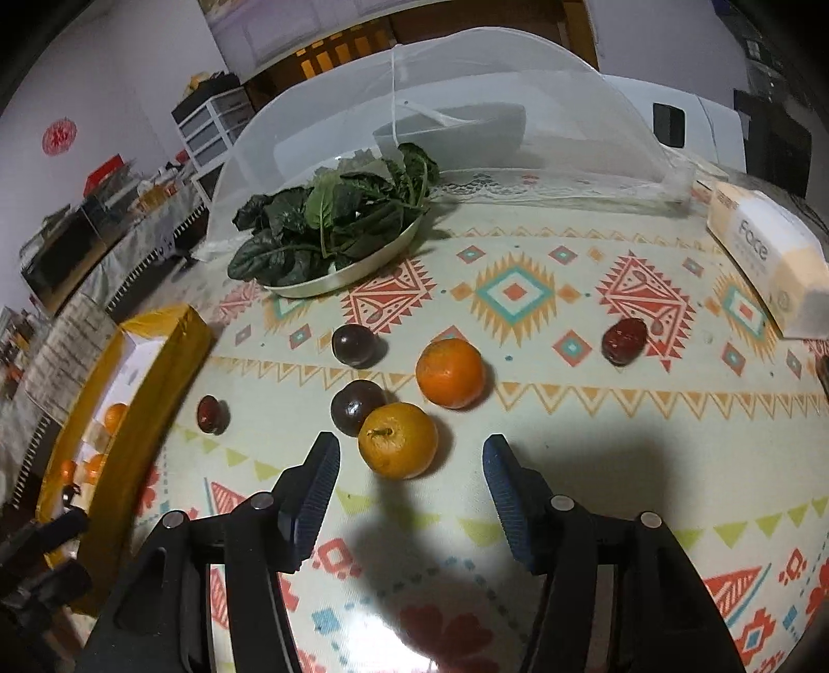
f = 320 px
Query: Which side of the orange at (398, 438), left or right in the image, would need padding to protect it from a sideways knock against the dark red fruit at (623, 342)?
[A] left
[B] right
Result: B
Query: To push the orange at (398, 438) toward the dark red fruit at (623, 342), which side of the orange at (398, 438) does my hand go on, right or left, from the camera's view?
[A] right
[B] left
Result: B
